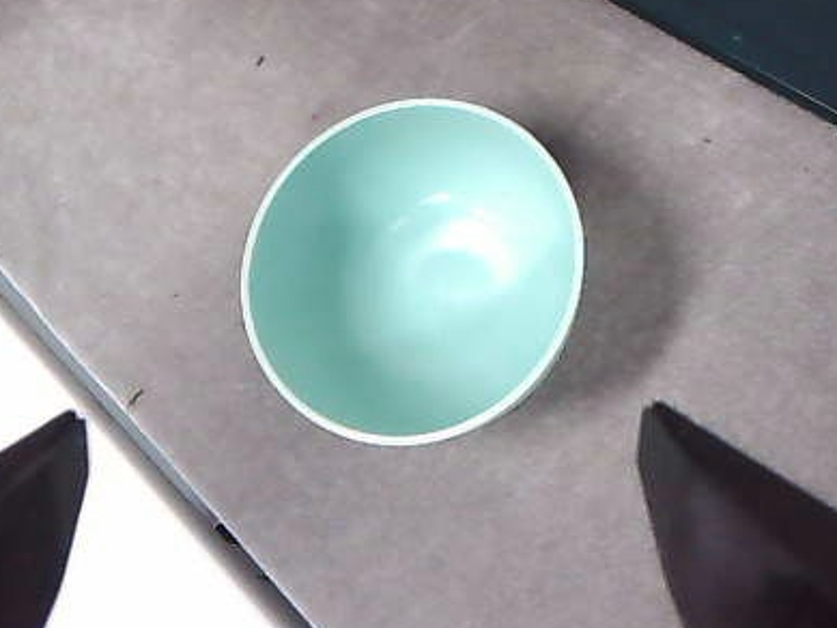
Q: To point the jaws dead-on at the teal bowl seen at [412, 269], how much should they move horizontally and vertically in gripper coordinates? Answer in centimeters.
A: 1.8 centimeters right and 8.7 centimeters down
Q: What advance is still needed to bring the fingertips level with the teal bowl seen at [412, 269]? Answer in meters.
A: 0.236 meters
